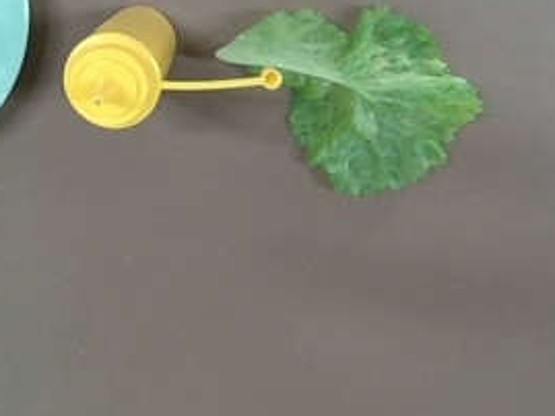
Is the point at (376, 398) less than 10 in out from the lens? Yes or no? no
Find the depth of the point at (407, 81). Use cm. 51.6 cm
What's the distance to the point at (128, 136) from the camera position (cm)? 53.4 cm
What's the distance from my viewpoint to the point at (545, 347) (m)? 0.602 m
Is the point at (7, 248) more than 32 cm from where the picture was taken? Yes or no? yes
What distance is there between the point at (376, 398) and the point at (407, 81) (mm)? 243 mm
